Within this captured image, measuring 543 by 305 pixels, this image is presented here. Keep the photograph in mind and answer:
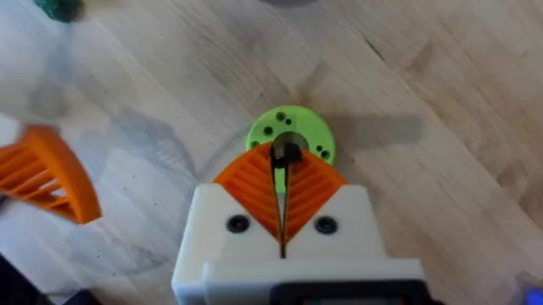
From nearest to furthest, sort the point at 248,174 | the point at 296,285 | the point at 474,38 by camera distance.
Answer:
the point at 296,285 < the point at 248,174 < the point at 474,38

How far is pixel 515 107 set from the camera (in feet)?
1.051

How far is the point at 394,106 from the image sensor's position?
1.054ft

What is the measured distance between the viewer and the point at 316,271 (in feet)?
0.322

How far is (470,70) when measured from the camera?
1.048ft

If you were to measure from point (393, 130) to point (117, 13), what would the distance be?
1.014 ft

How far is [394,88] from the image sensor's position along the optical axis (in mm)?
320

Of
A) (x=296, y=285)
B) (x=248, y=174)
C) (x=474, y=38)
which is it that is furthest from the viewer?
(x=474, y=38)

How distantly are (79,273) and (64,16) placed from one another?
10.57 inches

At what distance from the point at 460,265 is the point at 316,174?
26.2 centimetres

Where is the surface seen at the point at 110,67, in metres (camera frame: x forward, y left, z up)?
(0.321, 0.170, 0.084)

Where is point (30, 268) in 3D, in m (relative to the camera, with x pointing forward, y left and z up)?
(0.333, 0.262, -0.130)

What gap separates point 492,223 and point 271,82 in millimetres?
275

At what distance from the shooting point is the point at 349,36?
0.318 meters

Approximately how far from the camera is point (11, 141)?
15.6 cm

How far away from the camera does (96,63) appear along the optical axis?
0.321 meters

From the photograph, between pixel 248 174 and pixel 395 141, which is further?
pixel 395 141

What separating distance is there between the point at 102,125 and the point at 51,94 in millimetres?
62

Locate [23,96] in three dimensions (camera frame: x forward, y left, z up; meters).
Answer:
(0.324, 0.263, 0.055)

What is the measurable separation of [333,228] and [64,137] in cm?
31.6

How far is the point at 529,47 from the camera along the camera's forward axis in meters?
0.318

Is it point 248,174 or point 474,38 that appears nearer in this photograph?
point 248,174

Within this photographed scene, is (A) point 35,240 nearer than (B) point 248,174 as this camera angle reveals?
No
